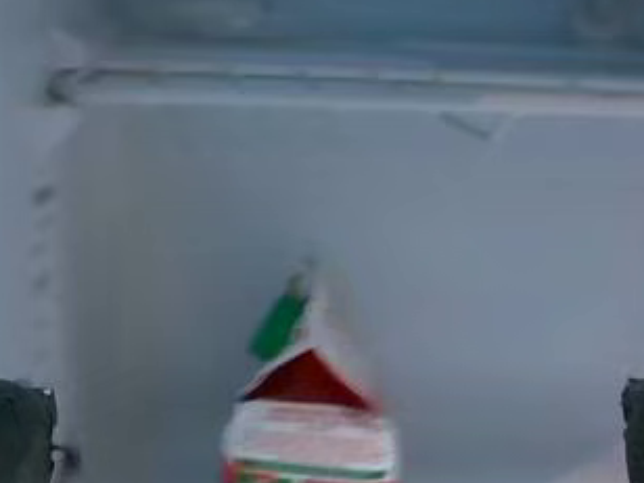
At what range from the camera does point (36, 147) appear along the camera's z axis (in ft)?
0.771

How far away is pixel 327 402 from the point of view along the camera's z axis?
0.332 meters

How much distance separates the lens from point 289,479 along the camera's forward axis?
0.336 meters

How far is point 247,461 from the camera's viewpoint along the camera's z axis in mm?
333

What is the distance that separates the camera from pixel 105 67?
0.998 feet

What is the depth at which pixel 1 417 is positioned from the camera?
0.266 feet

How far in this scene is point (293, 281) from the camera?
391 mm
